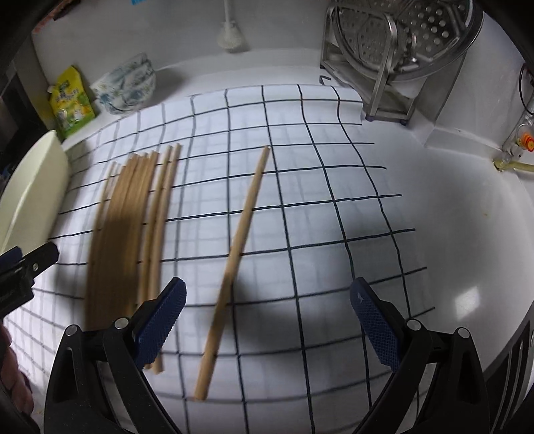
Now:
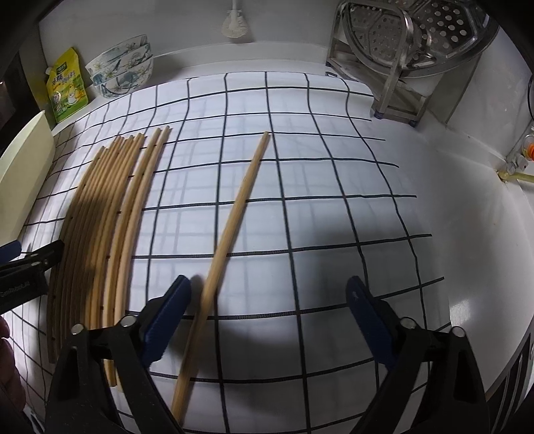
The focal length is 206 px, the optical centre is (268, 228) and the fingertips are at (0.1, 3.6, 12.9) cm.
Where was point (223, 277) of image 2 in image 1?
[237, 272]
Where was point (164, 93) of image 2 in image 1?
[171, 111]
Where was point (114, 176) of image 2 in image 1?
[136, 191]
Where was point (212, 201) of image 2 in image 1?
[224, 211]
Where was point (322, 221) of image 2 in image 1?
[316, 222]
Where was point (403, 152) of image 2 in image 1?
[392, 152]
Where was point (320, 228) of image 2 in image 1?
[314, 228]
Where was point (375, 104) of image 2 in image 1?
[366, 108]
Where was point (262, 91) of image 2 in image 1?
[260, 106]
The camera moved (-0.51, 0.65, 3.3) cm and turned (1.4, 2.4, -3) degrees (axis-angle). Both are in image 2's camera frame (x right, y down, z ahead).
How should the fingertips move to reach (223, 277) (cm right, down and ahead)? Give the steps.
Same point in image 1: (237, 272)
Lens distortion: small
Without the rotation = (237, 272) rotated by (-1.4, -2.4, 3) degrees = (225, 276)
Parallax in x = 225 − 223 = 2 px, too small to triangulate
Depth by eye ≈ 12.0 cm
Right of the camera ≈ -2.7 cm
Down from the camera ≈ 3.0 cm
Offset = (right, down, depth) − fingertips = (-2.7, 3.0, 12.0) − (0.1, 3.6, 12.9) = (-2.8, -0.6, -0.9) cm
Would closing now pinch that exact spot? maybe
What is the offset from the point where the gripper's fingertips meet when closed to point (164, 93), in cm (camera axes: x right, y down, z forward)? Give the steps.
Same point in image 1: (171, 111)
Lens distortion: too large to triangulate
Depth by eye ≈ 19.6 cm
Right of the camera ≈ -13.3 cm
Down from the camera ≈ -17.1 cm
Offset = (right, down, depth) − fingertips = (-13.3, -17.1, 19.6) − (0.1, 3.6, 12.9) = (-13.4, -20.7, 6.7) cm
Would closing now pinch that exact spot? no
